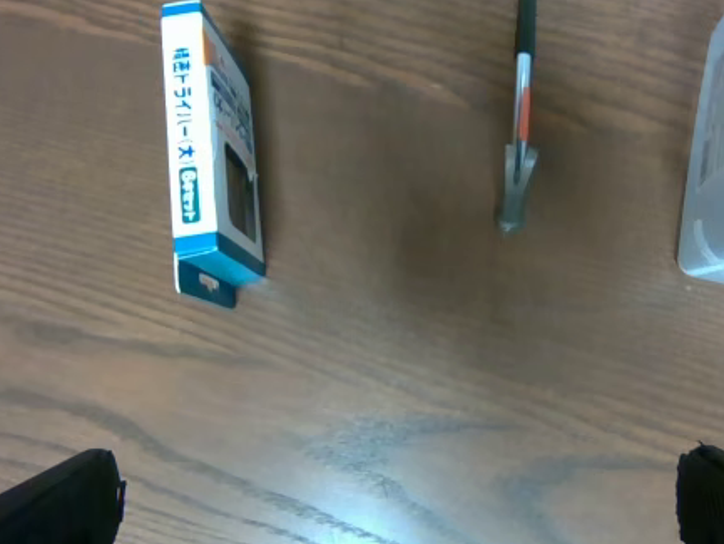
How far from the camera would you say the surface at [656, 297] is? I need it in cm. Number only.
29.9
Let me know the depth of the surface at [276, 14]. I need it in cm. Number only.
36.3
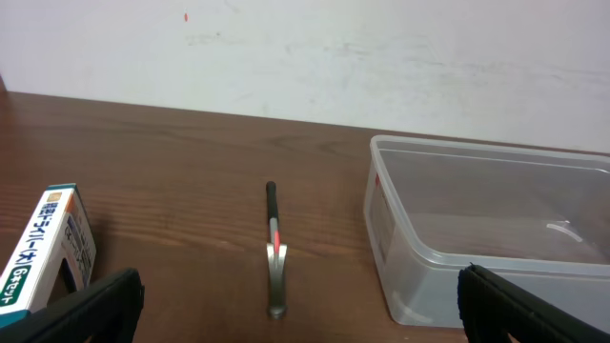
How far from the camera would you say the surface at [550, 275] is? I need it in cm. Number only.
20.9
Let me know the depth of the surface at [381, 281]. I need it in cm. Number only.
29.9
